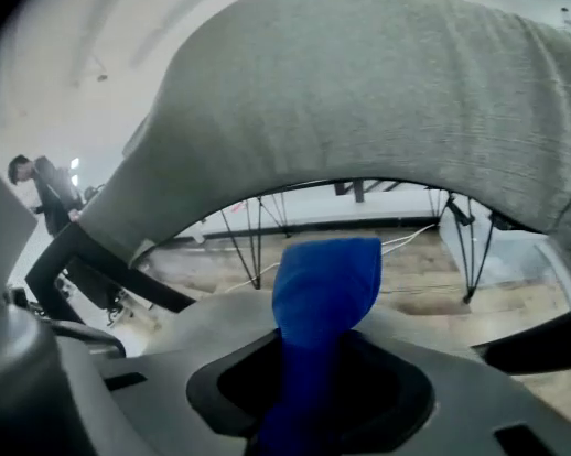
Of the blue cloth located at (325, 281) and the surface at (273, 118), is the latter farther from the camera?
Yep.
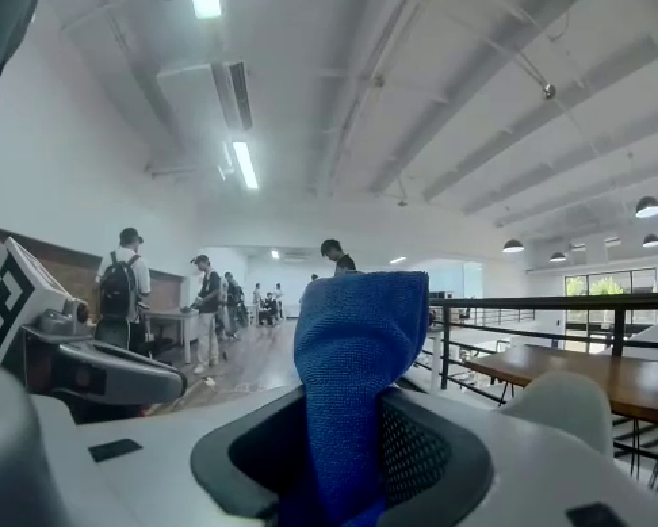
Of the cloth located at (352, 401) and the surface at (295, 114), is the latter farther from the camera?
Yep.
